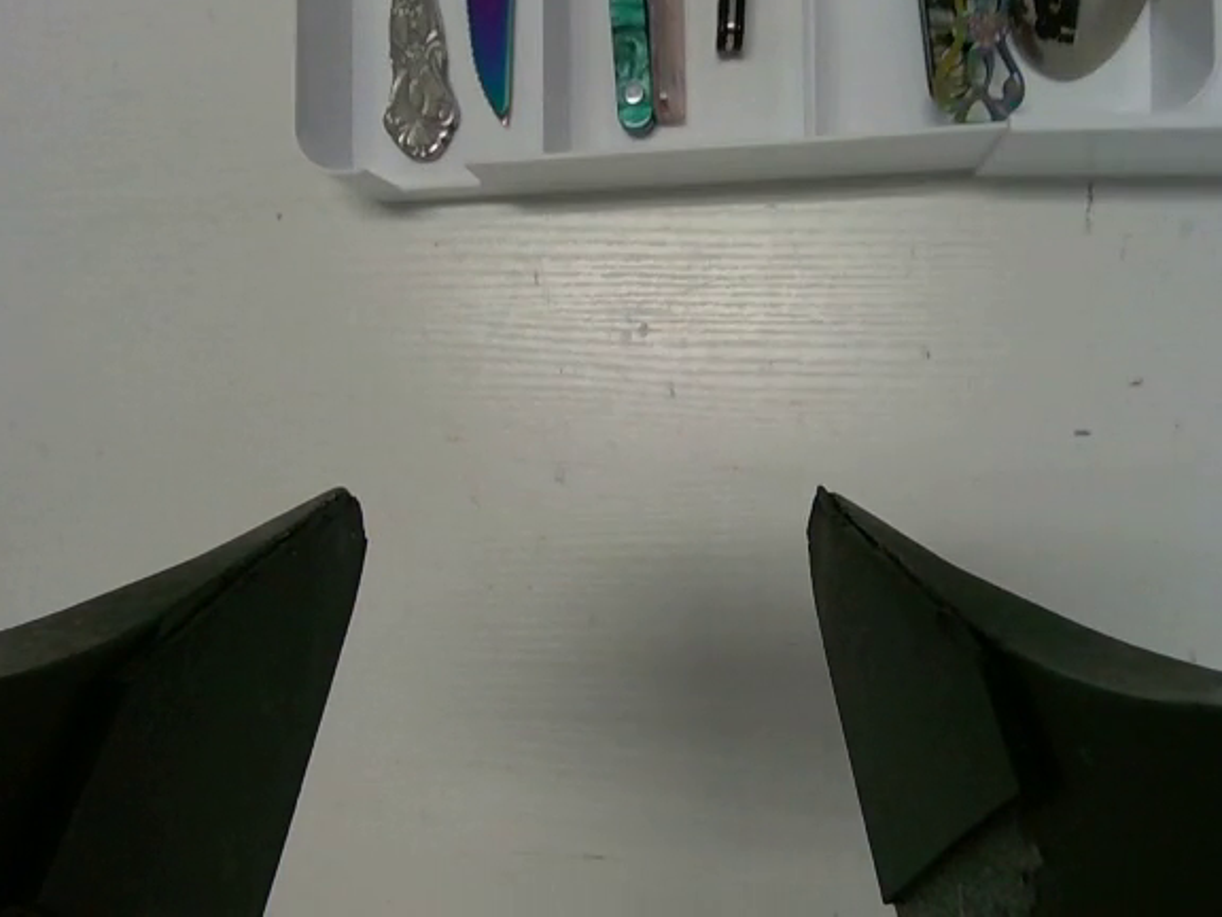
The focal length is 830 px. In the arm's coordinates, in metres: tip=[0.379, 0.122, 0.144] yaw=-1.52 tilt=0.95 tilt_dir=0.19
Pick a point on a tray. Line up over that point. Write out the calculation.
Tray: at (824, 98)
Going straight down, the gripper lands at: (675, 490)
Error right in the image: about 0.047 m
Error up in the image: about 0.125 m
Image right, in the arm's axes = (cos(yaw), sin(yaw)) = (cos(-1.52), sin(-1.52)) = (0.051, -0.999)
Image up, in the arm's axes = (-sin(yaw), cos(yaw)) = (0.999, 0.051)
Move = error right * image right + error up * image up = 0.047 * (0.051, -0.999) + 0.125 * (0.999, 0.051) = (0.127, -0.041) m
New position = tip + move = (0.379, 0.122) + (0.127, -0.041) = (0.506, 0.081) m
Length of the move = sqrt(0.127^2 + (-0.041)^2) = 0.133 m
Lined up before moving (within 0.02 m)? 0.133 >= 0.02, so no
